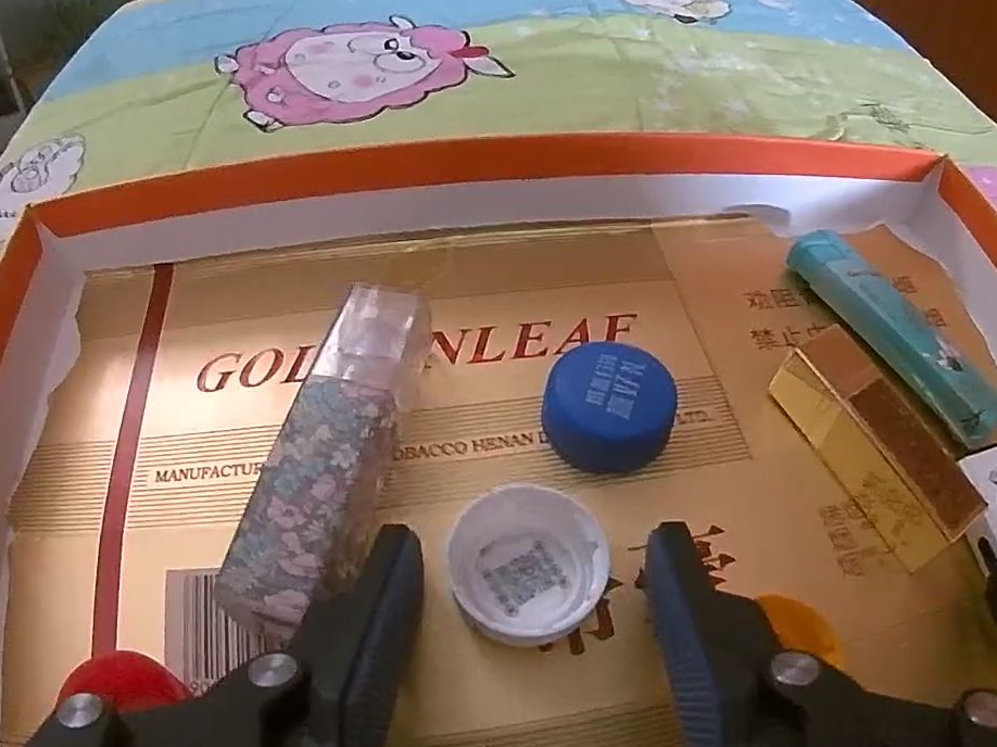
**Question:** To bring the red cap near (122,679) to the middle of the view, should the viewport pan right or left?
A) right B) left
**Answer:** B

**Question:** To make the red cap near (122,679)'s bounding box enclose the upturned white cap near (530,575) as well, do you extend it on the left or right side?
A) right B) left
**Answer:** A

